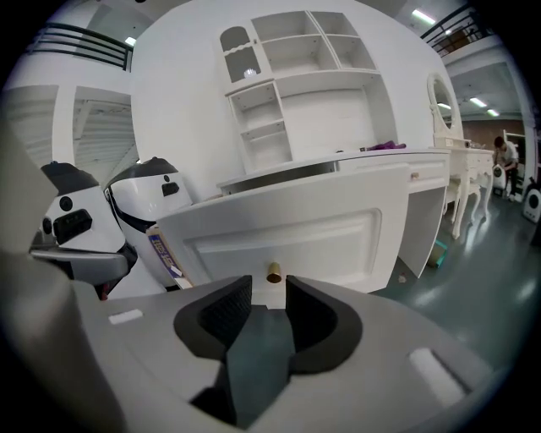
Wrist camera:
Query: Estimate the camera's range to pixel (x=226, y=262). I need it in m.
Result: Estimated at 0.190 metres.
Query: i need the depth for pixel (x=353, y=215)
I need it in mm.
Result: Approximately 133 millimetres.
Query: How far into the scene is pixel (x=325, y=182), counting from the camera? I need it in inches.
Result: Its depth is about 4.9 inches.
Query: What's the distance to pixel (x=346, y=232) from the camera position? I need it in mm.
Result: It's 143 millimetres away.
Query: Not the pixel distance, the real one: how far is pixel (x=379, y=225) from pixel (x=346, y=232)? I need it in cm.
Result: ~4.8 centimetres
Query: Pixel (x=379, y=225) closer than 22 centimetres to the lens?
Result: yes
